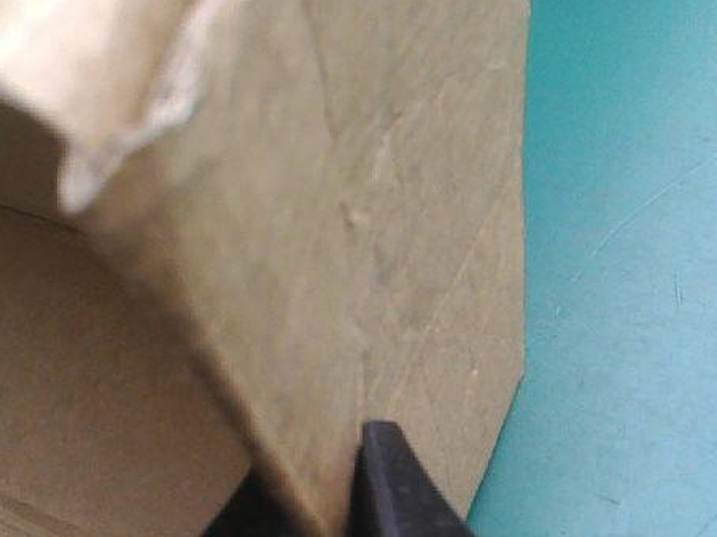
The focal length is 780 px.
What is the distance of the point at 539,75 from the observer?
0.285 metres

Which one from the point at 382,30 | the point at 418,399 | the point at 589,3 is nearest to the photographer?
the point at 382,30

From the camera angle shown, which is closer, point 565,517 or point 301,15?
point 301,15

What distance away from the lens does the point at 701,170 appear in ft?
0.831

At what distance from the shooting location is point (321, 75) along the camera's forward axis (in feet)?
0.262

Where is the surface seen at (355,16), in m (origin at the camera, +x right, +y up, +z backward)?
(0.000, 0.026, -0.083)

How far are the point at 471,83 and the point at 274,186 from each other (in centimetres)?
5.3

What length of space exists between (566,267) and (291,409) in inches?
6.95

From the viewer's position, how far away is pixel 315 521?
0.307 ft

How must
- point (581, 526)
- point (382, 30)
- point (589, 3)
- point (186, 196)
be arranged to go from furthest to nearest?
point (589, 3) → point (581, 526) → point (382, 30) → point (186, 196)

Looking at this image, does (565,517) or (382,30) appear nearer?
(382,30)

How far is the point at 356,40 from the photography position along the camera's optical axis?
85 millimetres

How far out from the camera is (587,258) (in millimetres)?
248

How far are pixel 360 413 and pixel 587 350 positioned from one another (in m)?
0.142

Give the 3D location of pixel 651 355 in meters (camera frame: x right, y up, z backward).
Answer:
(0.083, -0.025, -0.229)

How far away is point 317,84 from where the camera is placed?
8.0cm

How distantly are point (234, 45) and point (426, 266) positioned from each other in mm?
62

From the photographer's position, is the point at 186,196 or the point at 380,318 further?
the point at 380,318

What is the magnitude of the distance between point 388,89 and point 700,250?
177mm

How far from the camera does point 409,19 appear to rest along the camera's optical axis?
0.310 feet

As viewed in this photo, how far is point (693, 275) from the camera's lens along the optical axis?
0.238 meters

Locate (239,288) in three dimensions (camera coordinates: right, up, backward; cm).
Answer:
(-1.1, -0.2, -7.3)
